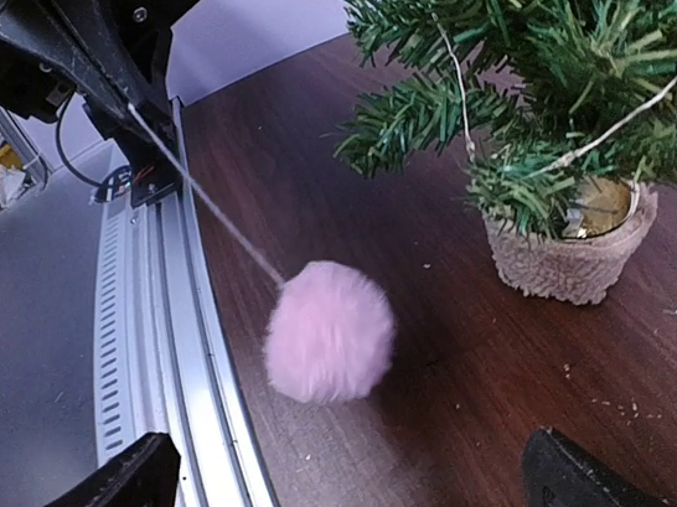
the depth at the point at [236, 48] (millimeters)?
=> ~645 millimeters
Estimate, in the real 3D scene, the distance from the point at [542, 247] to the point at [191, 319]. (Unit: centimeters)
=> ~26.1 centimeters
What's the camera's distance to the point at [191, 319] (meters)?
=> ~0.323 meters
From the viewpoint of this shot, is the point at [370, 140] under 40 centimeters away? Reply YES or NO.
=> YES
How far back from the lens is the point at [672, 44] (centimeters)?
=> ~8.0 centimeters
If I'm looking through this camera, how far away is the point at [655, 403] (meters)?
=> ~0.182 meters
